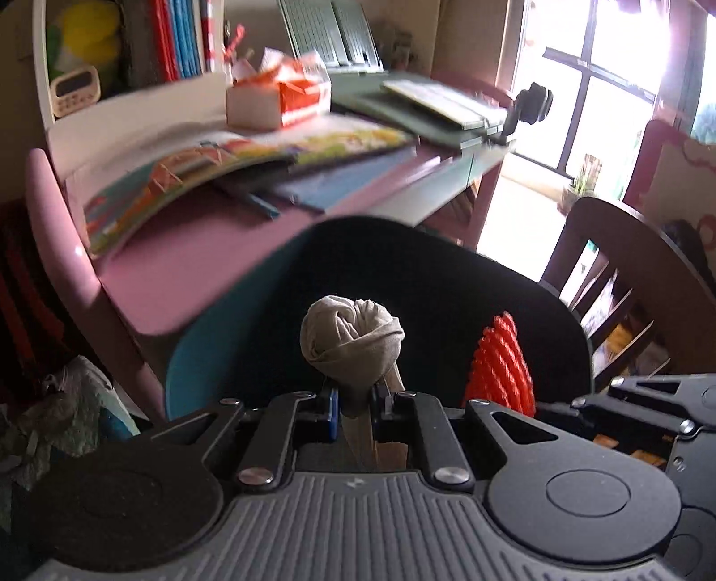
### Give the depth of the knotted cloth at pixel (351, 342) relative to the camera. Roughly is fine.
Roughly 130 mm

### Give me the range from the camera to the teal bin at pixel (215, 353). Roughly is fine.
Roughly 186 mm

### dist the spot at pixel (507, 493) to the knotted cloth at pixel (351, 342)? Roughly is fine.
Roughly 88 mm

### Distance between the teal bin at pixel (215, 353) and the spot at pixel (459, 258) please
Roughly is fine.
Roughly 192 mm

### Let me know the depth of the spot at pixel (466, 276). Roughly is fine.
Roughly 262 mm

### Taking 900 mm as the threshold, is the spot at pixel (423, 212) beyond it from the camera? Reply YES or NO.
NO

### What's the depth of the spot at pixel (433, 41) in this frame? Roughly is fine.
Roughly 856 mm

